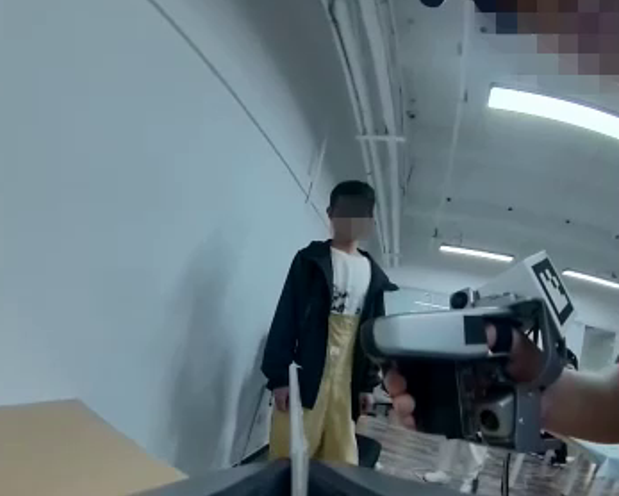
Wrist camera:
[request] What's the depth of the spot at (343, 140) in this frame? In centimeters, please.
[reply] 298.9cm
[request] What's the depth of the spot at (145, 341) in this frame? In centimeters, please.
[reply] 86.0cm
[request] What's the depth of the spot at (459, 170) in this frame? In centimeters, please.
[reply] 392.3cm
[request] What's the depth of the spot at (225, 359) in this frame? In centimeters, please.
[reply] 132.9cm
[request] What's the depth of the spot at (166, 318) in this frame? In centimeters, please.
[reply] 96.4cm
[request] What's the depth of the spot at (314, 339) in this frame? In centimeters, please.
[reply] 99.1cm
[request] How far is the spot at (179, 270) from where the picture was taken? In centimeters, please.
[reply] 103.5cm
